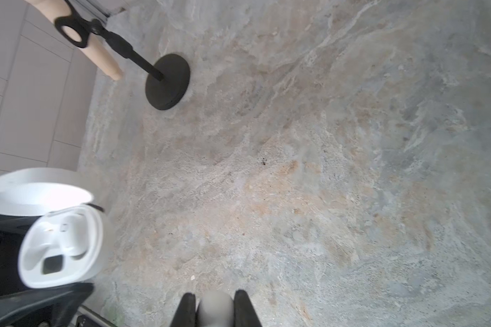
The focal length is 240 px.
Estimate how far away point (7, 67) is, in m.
0.58
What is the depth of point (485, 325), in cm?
23.4
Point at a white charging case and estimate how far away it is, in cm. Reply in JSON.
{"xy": [47, 192], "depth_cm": 13.9}
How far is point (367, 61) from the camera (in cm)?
32.8
